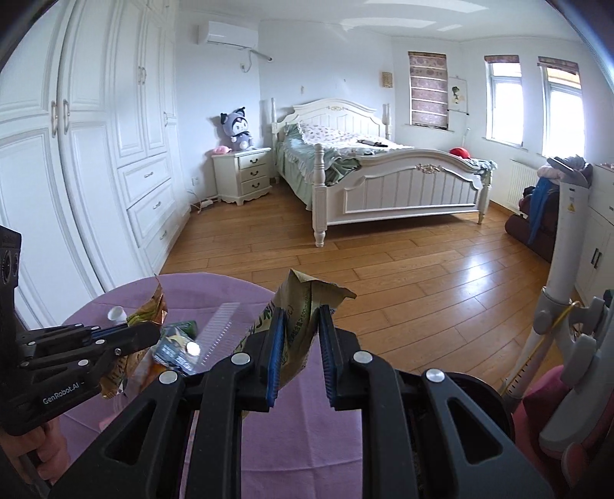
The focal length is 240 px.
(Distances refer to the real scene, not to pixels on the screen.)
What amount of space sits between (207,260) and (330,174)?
102.7 centimetres

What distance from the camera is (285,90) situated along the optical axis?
277.8 centimetres

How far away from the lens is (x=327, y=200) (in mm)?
1532

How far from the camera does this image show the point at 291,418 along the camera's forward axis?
0.205 meters

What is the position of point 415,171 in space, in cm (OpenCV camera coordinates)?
(87.7, -65.3, 156.7)

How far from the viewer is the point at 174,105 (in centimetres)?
171.4

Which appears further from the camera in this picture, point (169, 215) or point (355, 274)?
point (169, 215)

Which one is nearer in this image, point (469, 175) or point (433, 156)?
point (433, 156)

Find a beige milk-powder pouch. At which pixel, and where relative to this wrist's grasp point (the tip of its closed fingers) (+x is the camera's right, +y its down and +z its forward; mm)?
[297,330], offset (-3, 0, -16)

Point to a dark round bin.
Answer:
[489,404]

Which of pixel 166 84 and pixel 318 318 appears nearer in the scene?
pixel 318 318

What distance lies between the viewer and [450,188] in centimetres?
172.1

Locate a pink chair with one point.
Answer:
(557, 403)

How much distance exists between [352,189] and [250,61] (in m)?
2.582

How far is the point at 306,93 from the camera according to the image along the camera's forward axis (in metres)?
2.858

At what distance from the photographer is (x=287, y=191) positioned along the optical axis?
2.923m

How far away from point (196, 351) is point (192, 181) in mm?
2612

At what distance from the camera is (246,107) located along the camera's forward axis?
264.1 cm

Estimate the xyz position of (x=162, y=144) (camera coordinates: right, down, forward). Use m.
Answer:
(-1.126, -0.908, 1.523)

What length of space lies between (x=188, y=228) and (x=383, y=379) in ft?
7.681

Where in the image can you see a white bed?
[384, 180]
